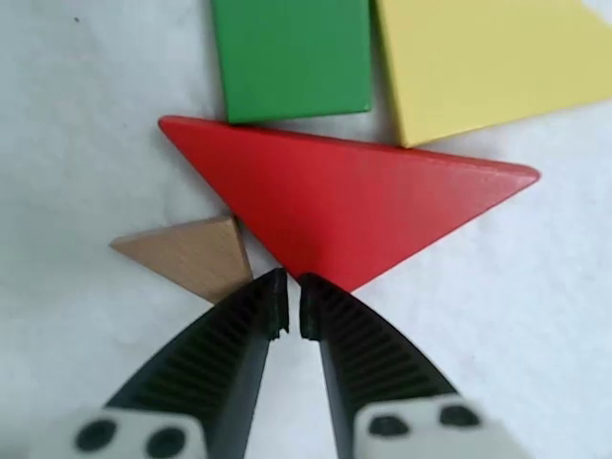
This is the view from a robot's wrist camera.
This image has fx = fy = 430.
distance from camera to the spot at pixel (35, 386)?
0.141 meters.
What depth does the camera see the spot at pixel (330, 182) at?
0.105 meters.
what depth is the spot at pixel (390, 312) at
0.131 meters.
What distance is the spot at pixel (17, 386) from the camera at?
0.140 meters.
